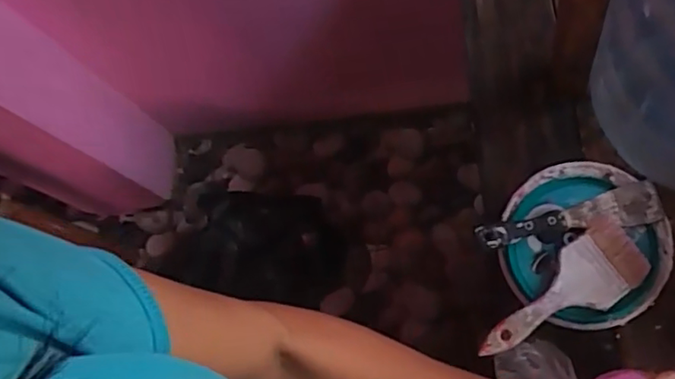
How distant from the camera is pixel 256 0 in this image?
1.244 m

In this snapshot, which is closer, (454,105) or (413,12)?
(413,12)

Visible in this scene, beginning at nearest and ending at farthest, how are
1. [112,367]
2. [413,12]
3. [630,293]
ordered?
1. [112,367]
2. [630,293]
3. [413,12]

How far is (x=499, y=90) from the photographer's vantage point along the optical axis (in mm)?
697

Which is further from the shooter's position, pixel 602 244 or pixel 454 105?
pixel 454 105

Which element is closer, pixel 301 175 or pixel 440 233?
pixel 440 233

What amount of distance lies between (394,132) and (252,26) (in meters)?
0.417

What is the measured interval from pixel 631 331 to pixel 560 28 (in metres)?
0.320

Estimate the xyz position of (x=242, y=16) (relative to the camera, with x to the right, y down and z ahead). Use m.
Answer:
(-0.178, -0.350, 1.286)

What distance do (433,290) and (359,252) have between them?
0.651 feet

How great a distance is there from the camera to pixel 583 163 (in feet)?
2.038

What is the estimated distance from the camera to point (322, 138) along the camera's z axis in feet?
5.075

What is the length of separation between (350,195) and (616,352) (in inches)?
39.79

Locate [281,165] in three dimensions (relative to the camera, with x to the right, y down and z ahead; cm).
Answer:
(-12.8, -6.0, 158.2)

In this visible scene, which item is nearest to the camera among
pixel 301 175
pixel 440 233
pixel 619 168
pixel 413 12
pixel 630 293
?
pixel 630 293

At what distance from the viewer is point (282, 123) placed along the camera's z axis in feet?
5.165

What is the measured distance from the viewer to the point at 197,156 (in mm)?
1623

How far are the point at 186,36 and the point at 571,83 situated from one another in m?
0.888

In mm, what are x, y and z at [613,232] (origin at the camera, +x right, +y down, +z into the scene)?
(285, 45, 570)

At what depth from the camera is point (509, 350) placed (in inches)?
22.73

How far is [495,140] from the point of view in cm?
72.0

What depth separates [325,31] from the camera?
1.317 metres

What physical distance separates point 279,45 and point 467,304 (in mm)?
705
